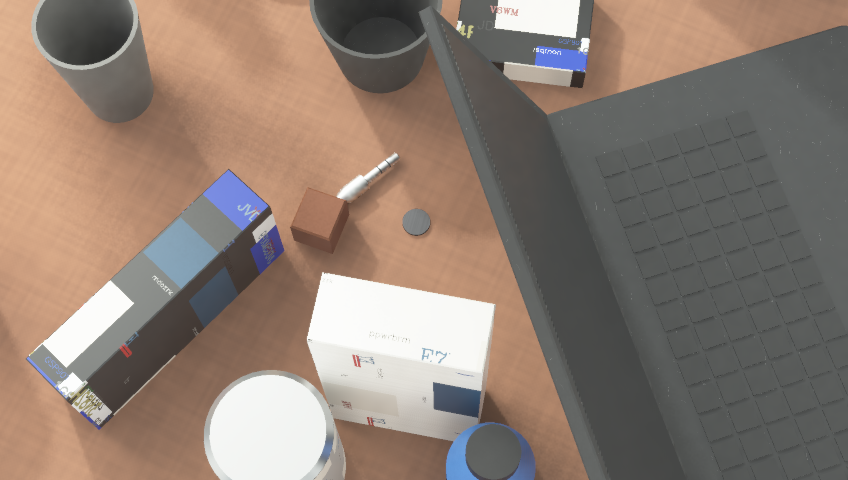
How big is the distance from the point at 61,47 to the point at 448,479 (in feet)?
1.290

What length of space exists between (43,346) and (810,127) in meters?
0.525

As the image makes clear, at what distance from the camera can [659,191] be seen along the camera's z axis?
93.4 centimetres

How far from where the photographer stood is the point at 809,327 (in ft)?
2.951

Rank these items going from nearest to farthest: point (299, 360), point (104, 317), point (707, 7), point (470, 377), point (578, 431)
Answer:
point (578, 431) < point (470, 377) < point (104, 317) < point (299, 360) < point (707, 7)

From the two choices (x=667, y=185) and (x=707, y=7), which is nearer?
(x=667, y=185)

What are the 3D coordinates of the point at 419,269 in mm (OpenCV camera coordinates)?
(-3, 20, 930)

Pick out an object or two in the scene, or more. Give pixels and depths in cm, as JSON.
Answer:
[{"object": "block", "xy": [320, 220], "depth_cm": 91.3}, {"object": "coin", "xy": [416, 222], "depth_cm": 94.0}]

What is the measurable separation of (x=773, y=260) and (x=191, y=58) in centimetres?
42.7

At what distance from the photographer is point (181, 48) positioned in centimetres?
98.9

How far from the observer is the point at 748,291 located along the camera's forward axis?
2.980ft

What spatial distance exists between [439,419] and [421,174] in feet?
0.633

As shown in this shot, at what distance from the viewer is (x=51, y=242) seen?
3.085 ft

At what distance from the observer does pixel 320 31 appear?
904 mm

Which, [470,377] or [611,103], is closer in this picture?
[470,377]

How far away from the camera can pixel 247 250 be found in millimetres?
880

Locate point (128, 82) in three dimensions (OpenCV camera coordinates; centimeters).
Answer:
(-19.5, -10.4, 91.5)

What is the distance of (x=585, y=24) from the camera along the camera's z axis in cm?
96.4
